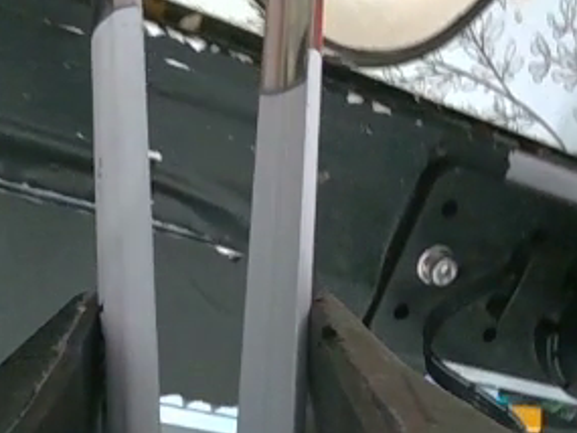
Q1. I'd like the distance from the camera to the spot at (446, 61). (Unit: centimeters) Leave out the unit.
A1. 29.7

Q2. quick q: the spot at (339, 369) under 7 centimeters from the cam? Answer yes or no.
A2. no

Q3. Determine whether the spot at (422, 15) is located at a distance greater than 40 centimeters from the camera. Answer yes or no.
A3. no

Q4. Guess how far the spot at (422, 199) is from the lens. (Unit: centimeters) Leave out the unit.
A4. 30.6

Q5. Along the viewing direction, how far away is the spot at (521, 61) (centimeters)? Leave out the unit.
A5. 30.7

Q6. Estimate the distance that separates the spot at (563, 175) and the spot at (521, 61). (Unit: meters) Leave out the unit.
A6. 0.049

